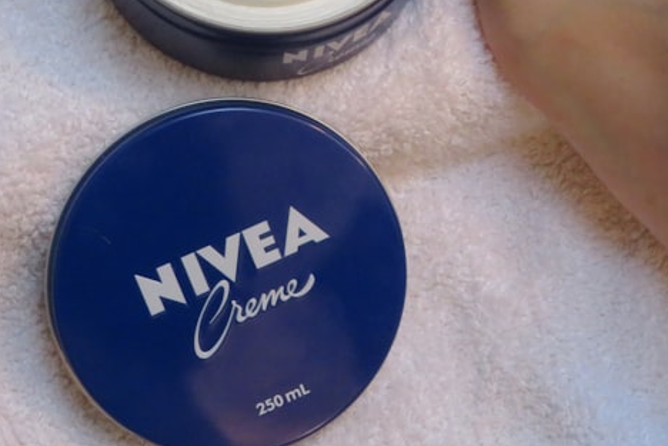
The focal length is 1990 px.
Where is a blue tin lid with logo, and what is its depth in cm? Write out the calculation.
Location: (227, 278)
Opposite edges: (84, 389), (370, 169)
Apparent span = √((370 - 84)² + (389 - 169)²) = 361 px
Actual span ≈ 11.2 cm
Depth = focal length × actual span / apparent span = 1990 × 11.2 / 361 = 61.7 cm
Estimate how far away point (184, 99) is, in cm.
63.8
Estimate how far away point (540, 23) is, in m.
0.668
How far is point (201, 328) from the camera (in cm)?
61.9
